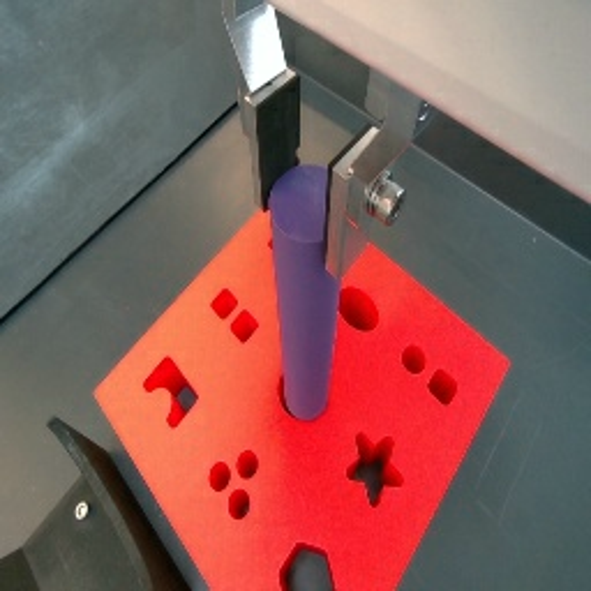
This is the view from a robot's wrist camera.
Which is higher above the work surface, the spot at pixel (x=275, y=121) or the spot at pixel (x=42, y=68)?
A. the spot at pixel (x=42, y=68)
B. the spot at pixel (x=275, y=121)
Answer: B
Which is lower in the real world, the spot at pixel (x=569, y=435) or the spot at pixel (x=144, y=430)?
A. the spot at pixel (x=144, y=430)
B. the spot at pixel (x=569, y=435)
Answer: B
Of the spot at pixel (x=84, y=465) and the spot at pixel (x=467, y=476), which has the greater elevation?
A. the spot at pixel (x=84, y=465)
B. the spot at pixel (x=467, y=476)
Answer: A
